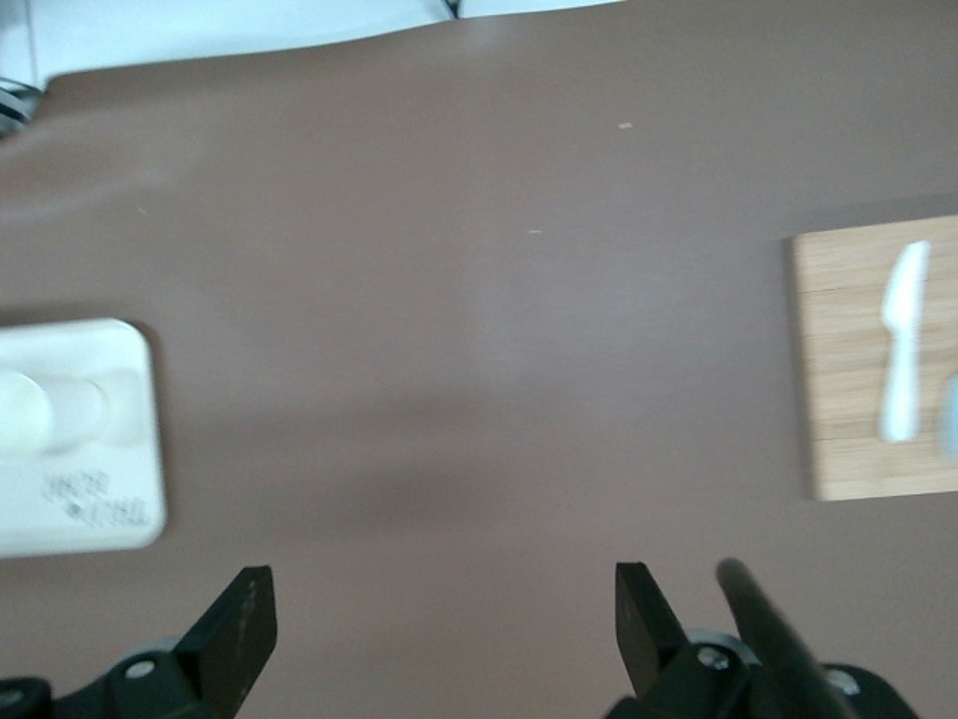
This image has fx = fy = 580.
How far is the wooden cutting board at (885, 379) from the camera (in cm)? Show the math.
Real size ≈ 23.4 cm
Endpoints: (874, 227), (895, 494)
Size in pixels = √((895 − 874)² + (494 − 227)²) = 268 px
Distance = focal length × real size ÷ size in pixels = 580 × 23.4 ÷ 268 = 50.6 cm
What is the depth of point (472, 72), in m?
0.535
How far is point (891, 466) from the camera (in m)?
0.502
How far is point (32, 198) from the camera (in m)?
0.567
